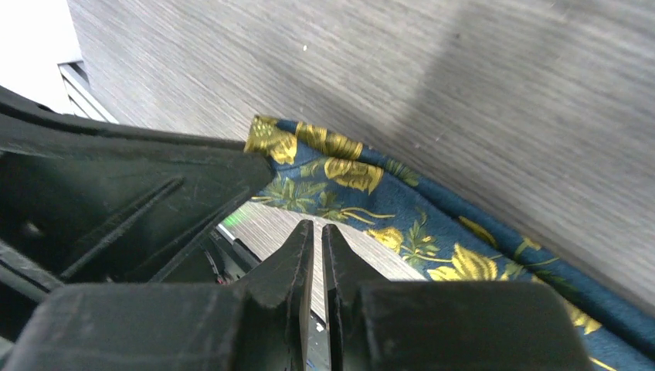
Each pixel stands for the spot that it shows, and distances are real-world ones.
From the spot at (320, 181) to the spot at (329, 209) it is 1.5 centimetres.
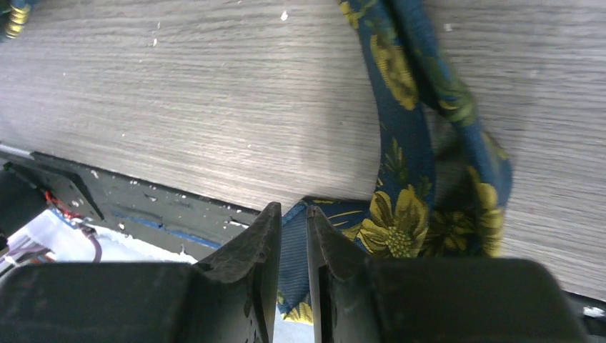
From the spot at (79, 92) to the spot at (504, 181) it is 26.4 centimetres.
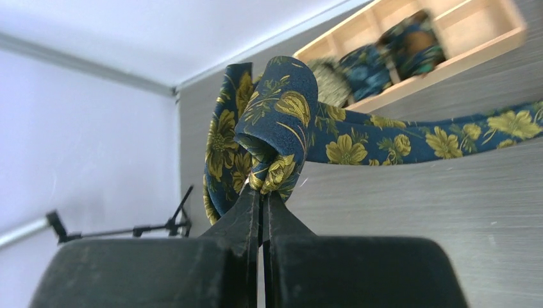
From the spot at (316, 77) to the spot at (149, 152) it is 60.0 centimetres.
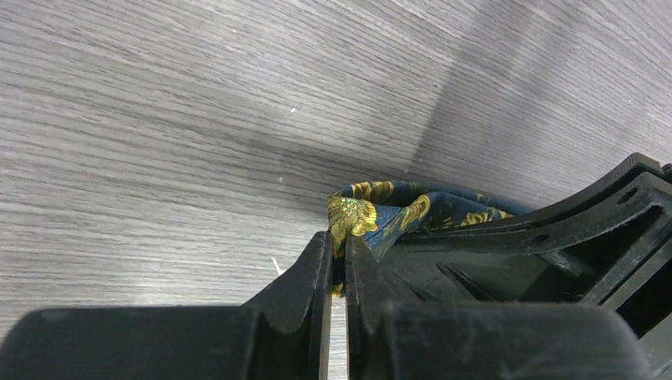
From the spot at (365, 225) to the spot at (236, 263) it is 6.7 centimetres.
